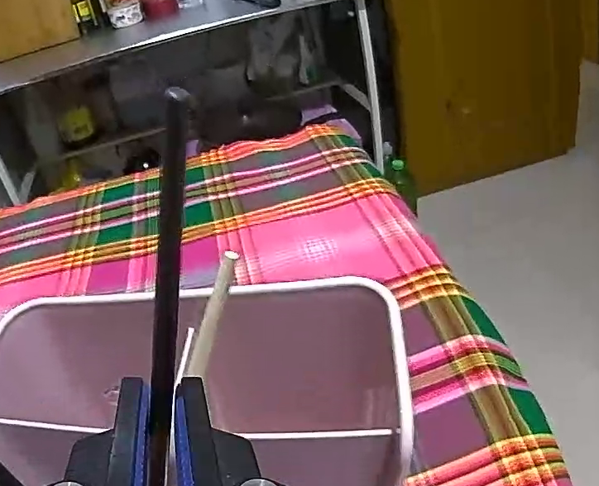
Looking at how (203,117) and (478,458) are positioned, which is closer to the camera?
(478,458)

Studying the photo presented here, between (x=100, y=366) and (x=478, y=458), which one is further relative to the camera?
(x=478, y=458)

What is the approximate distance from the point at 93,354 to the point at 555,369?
118.3 centimetres

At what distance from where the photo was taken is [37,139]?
1365 mm

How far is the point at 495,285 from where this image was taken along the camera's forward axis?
52.47 inches

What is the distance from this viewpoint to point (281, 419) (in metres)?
0.200

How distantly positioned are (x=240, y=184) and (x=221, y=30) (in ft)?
3.612

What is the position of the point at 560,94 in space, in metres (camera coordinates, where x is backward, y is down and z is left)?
(-1.650, -0.531, -0.994)

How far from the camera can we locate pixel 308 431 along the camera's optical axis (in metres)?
0.202

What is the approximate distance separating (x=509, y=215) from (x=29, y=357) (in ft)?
5.236

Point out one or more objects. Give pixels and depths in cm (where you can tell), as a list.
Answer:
- pink divided utensil holder [309, 364]: 18.6 cm
- pale wooden chopstick [213, 310]

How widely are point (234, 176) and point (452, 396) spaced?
333mm

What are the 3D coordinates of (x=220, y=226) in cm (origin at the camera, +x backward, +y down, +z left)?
(-45.5, -1.5, 7.1)

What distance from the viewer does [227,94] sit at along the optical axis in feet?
4.852

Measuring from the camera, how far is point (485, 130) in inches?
63.32

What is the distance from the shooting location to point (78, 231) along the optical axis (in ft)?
1.566

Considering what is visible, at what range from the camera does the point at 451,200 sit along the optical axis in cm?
164.2

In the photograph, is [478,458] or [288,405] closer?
[288,405]
